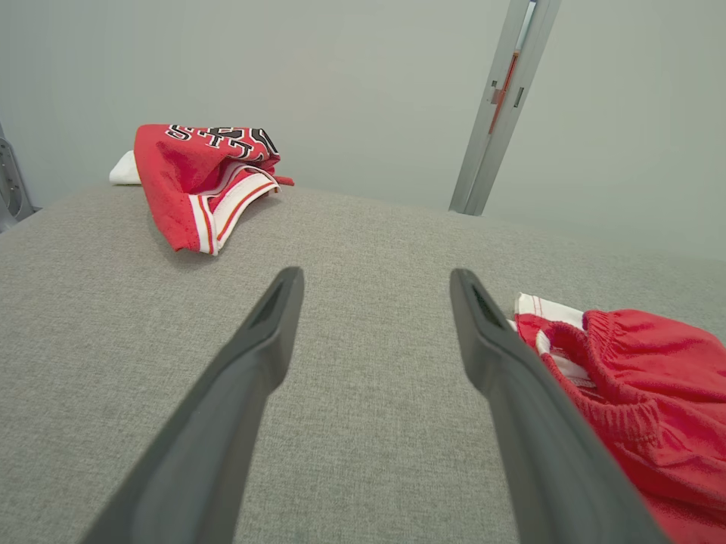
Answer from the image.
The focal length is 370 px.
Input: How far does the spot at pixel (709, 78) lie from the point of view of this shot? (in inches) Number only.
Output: 23.9
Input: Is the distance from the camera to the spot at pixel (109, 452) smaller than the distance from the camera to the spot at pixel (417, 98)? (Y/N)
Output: Y
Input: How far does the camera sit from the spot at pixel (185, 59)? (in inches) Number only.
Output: 25.4
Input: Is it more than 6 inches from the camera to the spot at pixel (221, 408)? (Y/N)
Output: N
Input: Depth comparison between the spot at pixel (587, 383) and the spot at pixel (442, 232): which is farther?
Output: spot at pixel (442, 232)
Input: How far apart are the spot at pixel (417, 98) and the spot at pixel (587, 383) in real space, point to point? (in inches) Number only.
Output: 23.3
